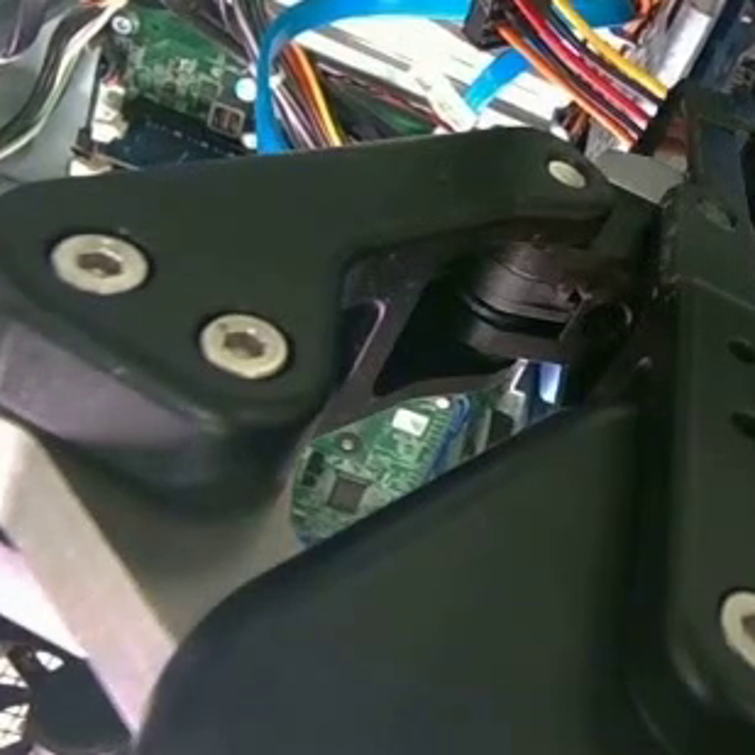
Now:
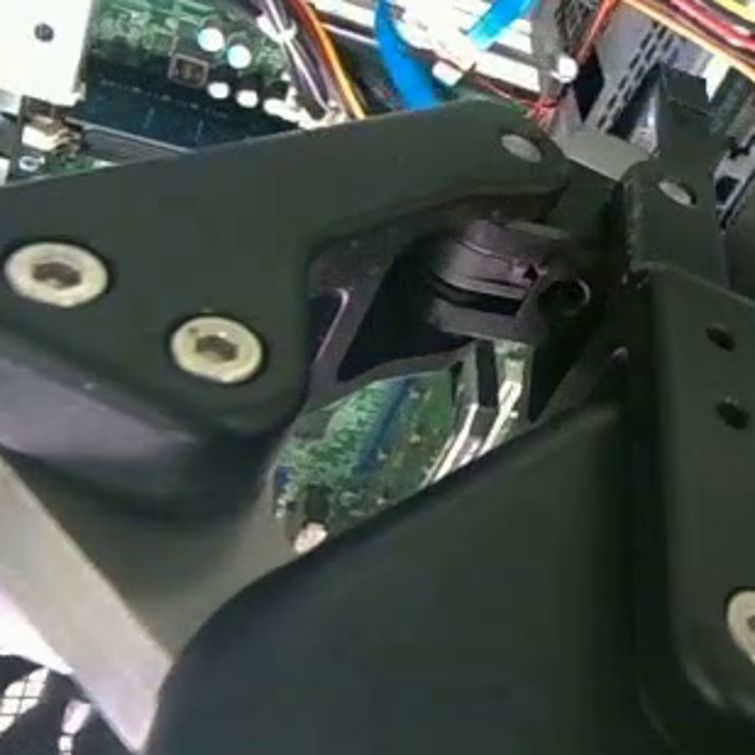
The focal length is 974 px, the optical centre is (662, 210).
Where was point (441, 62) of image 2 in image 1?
[439, 123]
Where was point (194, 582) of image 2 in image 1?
on the gripper
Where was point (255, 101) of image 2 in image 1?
hidden
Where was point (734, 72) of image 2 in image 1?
hidden
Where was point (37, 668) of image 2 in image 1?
[19, 703]
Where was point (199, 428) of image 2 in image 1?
on the gripper
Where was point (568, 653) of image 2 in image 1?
on the gripper
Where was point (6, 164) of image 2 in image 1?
hidden
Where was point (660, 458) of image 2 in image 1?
on the gripper
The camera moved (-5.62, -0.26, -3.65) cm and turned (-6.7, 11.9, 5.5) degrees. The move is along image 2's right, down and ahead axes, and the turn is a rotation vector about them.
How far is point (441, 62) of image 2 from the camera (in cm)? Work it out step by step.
Same point in image 1: (439, 123)
Lens distortion: small
Without the rotation = (439, 123) rotated by (6.7, -11.9, -5.5) degrees = (192, 29)
Parallax in x = 192 − 441 = -249 px
Pixels from centre = 192 − 662 = -470 px
Depth = (focal length × move right − pixels from centre × move ahead) / parallax = (974 × (-5.62) − (-470) × (-3.65)) / (-249) = (-5473.88 − 1715.5) / (-249) = -7189.38 / (-249) = 28.9 cm
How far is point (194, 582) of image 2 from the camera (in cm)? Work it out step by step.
Same point in image 1: it moves with the camera, so can't triangulate
Estimated depth ≈ 6.3 cm
